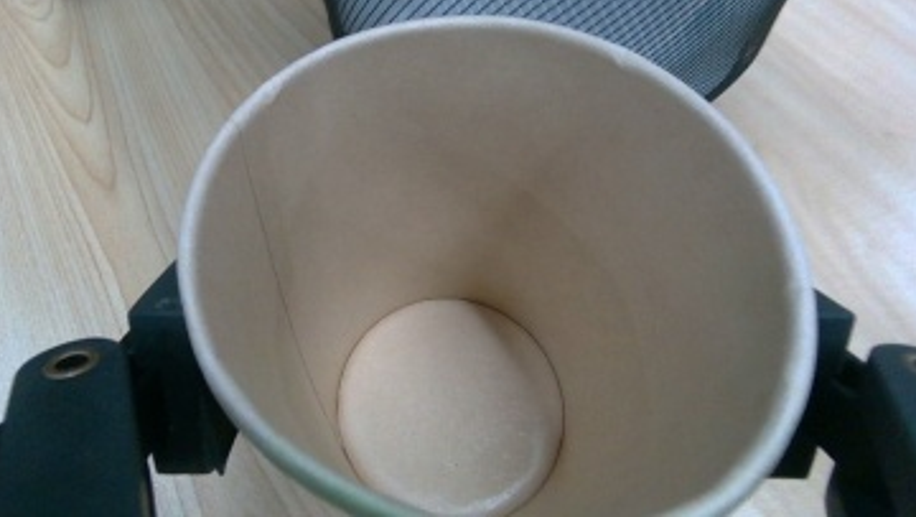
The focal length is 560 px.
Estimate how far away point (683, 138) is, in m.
0.081
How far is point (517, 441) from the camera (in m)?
0.147
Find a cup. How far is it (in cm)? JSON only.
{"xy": [479, 289], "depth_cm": 16.7}
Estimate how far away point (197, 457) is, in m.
0.075
